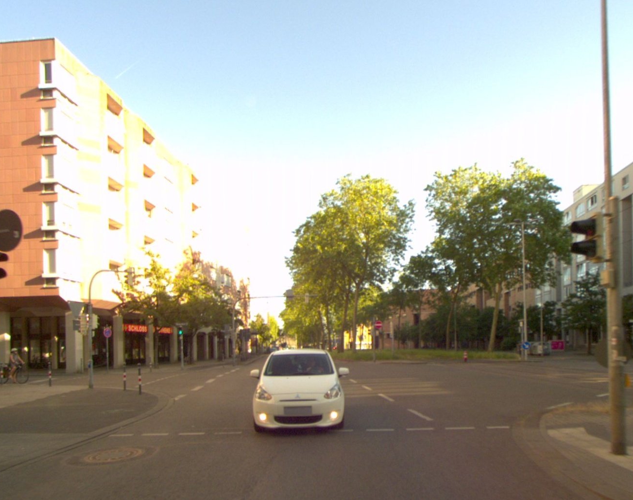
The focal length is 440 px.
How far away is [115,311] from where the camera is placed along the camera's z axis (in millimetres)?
33910

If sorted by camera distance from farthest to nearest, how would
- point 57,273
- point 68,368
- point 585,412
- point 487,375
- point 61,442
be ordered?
point 68,368, point 57,273, point 487,375, point 585,412, point 61,442

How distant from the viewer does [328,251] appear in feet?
141

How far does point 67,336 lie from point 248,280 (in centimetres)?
3646

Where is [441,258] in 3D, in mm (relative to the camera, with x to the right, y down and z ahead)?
(15008, 1206, 53400)

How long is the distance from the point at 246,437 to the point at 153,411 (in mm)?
4894

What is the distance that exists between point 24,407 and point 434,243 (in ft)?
163

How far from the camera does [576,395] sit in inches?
469

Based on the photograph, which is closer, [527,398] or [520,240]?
[527,398]

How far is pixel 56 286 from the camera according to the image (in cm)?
2833

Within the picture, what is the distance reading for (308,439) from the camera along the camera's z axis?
7.38m

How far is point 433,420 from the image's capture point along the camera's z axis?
872 cm

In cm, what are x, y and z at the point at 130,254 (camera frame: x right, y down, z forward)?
(-1451, 59, 3602)

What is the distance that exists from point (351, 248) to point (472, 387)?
95.8 ft

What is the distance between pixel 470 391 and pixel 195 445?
9322 millimetres

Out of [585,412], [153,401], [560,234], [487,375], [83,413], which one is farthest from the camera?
[560,234]

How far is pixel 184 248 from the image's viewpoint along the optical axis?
4631 cm

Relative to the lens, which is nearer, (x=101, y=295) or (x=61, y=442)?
(x=61, y=442)

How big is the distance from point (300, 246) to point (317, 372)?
34820 millimetres

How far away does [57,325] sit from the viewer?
115 feet

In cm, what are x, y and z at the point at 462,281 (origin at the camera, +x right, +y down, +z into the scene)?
(1518, 331, 4574)

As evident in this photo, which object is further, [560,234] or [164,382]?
[560,234]

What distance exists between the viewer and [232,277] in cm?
6397
